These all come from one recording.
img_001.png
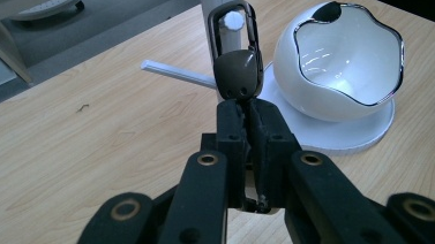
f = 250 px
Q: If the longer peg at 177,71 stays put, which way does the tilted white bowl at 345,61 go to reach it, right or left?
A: Left.
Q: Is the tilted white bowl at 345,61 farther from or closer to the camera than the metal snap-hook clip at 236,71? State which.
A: Farther.
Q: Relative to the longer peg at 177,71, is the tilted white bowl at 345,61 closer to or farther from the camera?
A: Farther.
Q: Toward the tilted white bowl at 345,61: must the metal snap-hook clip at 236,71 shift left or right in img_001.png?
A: Right.
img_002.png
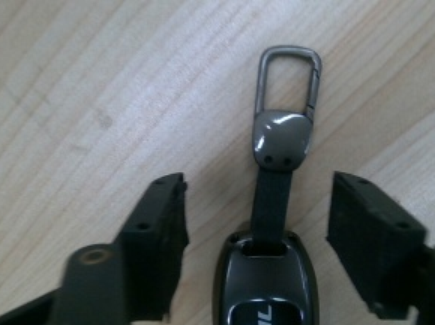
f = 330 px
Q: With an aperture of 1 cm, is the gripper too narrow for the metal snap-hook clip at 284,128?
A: Yes.
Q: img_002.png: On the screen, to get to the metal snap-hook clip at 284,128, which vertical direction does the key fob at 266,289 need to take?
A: Up.
